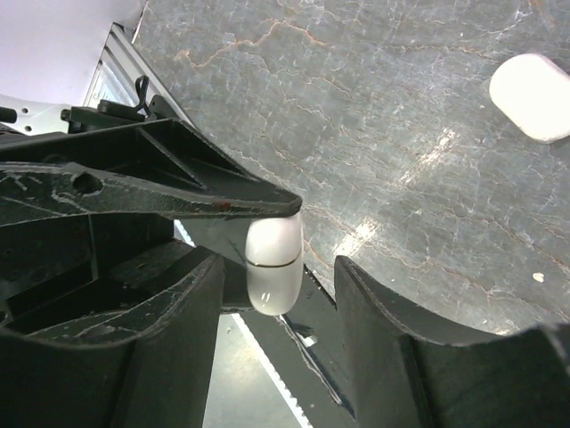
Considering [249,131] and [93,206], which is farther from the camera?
[249,131]

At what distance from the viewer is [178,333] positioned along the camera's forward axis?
3.17 inches

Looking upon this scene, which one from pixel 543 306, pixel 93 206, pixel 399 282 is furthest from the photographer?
pixel 399 282

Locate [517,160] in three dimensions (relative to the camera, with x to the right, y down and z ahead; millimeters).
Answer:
(177, -41, 260)

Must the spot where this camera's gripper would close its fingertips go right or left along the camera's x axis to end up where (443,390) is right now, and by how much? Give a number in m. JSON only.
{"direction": "right", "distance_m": 0.027}

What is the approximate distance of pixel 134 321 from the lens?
0.265 feet

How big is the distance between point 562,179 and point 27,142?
0.313 m

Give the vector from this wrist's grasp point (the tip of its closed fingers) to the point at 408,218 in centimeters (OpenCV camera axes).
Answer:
(11.3, -1.8, 16.1)

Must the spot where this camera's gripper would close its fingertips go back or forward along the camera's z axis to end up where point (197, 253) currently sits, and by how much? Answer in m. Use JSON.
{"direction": "forward", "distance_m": 0.045}

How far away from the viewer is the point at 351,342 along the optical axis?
4.22 inches

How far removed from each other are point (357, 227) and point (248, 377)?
0.237 metres

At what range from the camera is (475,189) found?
0.278 m

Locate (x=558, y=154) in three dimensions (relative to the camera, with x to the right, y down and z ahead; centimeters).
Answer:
(19.6, -4.3, 24.5)

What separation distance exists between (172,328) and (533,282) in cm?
27.6

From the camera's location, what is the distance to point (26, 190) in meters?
0.114

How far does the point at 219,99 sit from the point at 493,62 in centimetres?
31.3

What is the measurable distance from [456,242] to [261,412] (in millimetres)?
303

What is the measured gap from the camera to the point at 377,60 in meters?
0.325

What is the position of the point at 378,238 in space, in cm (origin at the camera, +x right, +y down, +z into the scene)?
(8.9, 2.2, 32.8)

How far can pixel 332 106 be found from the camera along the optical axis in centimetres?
35.5

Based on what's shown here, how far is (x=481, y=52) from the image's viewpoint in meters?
0.273

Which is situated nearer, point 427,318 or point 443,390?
point 443,390

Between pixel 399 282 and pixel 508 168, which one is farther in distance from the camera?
pixel 399 282

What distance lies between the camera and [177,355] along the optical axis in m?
0.080

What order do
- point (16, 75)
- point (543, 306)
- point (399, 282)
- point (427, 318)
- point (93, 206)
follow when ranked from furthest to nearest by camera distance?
point (16, 75) > point (399, 282) > point (543, 306) > point (93, 206) > point (427, 318)

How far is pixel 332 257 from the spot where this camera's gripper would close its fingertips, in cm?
21.6

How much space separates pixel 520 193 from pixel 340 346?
212mm
